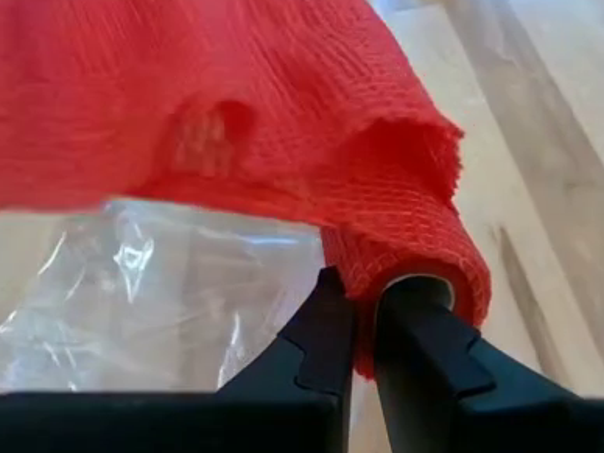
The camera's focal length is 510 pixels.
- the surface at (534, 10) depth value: 0.35 m.
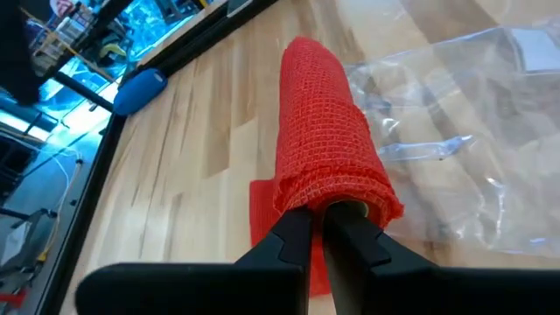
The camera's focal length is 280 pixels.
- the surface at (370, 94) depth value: 0.25 m.
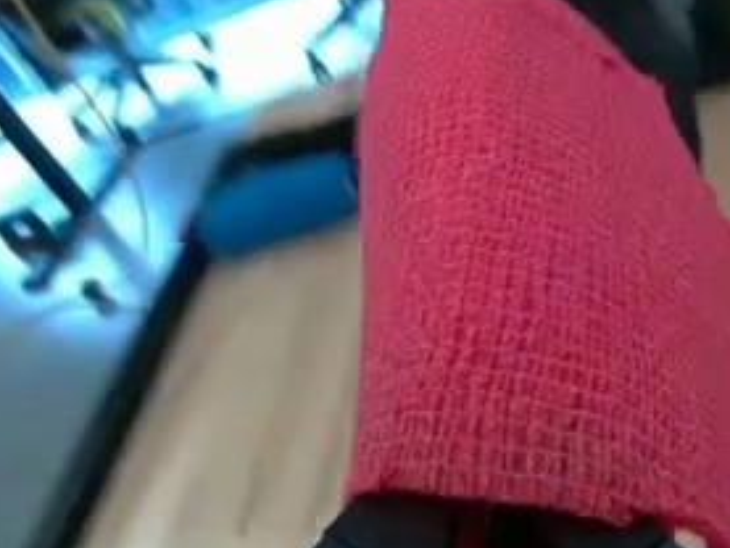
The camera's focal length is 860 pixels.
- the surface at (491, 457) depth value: 0.09 m.
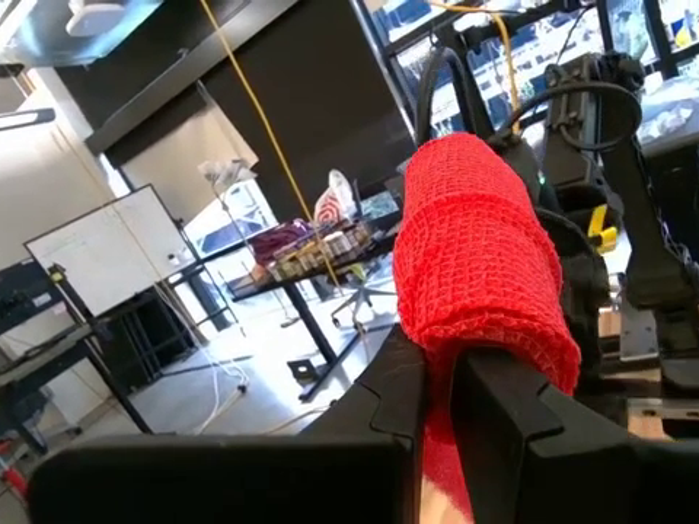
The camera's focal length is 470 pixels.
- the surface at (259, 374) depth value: 3.89 m.
